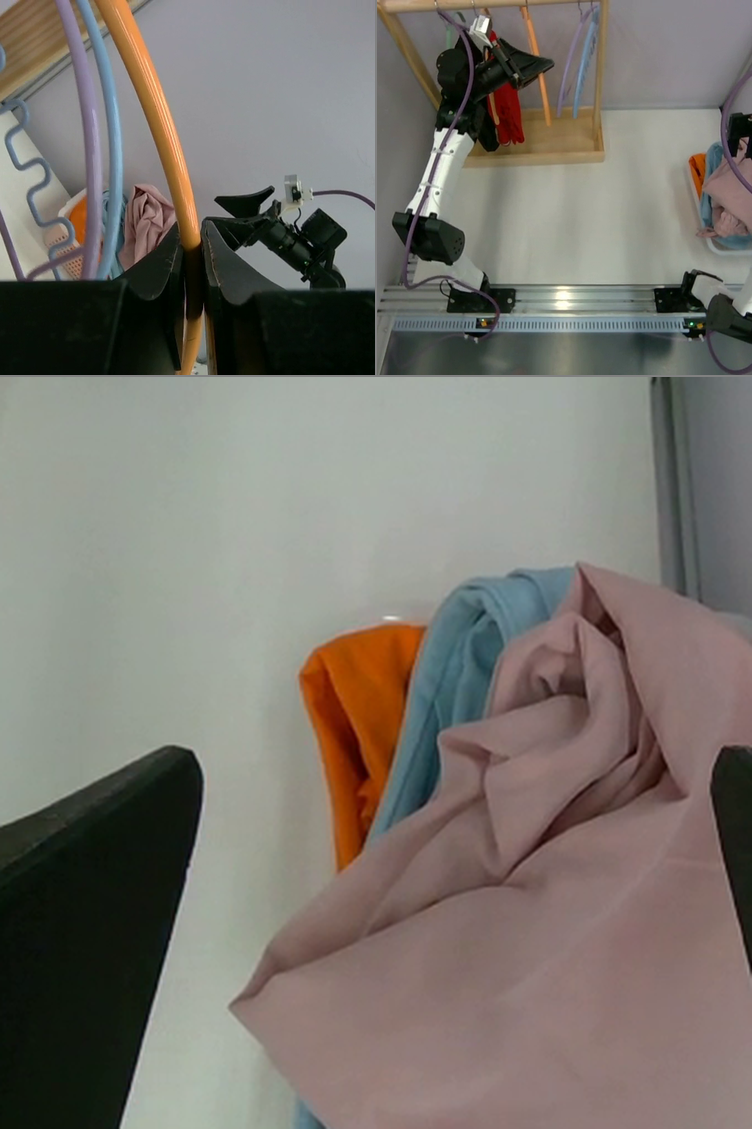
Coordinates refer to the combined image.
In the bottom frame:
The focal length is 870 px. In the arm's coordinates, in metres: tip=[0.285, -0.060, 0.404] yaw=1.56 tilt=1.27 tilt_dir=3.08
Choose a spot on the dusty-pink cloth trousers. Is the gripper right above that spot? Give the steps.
Dusty-pink cloth trousers: pixel (637, 872)
Where the gripper would land: (383, 886)
Error right in the image: about 0.072 m
Error up in the image: about -0.001 m
Image right, in the arm's axes = (cos(yaw), sin(yaw)) = (cos(1.56), sin(1.56)) = (0.011, 1.000)
Image up, in the arm's axes = (-sin(yaw), cos(yaw)) = (-1.000, 0.011)
Move = error right * image right + error up * image up = 0.072 * (0.011, 1.000) + (-0.001) * (-1.000, 0.011) = (0.002, 0.072) m
New position = tip + move = (0.285, -0.060) + (0.002, 0.072) = (0.287, 0.012) m
Distance to move = sqrt(0.002^2 + 0.072^2) = 0.072 m
Lined up (within 0.02 m)? 0.072 >= 0.02, so no
